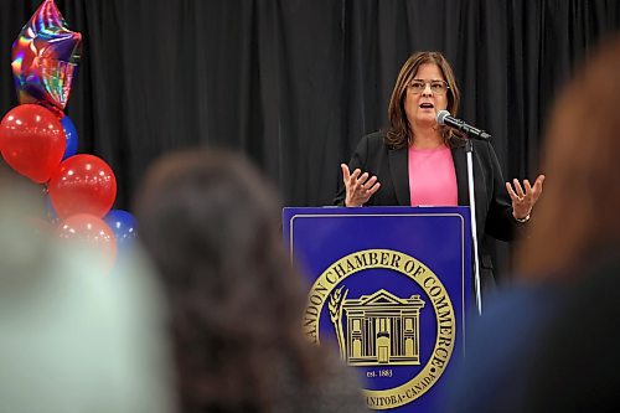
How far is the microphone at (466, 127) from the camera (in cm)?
606.8
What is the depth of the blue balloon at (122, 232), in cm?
781.2
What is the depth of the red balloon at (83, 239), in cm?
718.0
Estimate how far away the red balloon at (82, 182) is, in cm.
750.0
